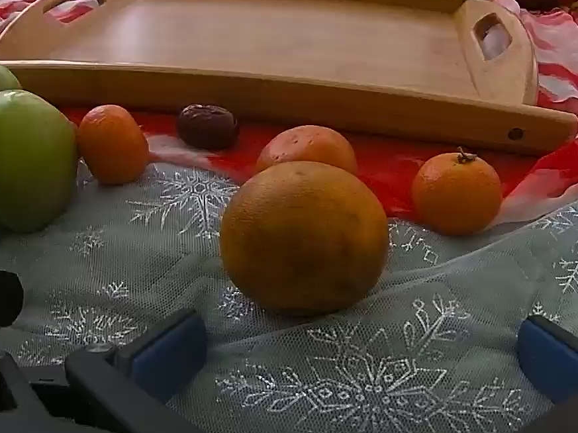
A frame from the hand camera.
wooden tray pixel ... (300, 44)
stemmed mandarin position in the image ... (456, 192)
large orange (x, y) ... (304, 236)
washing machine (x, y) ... not visible
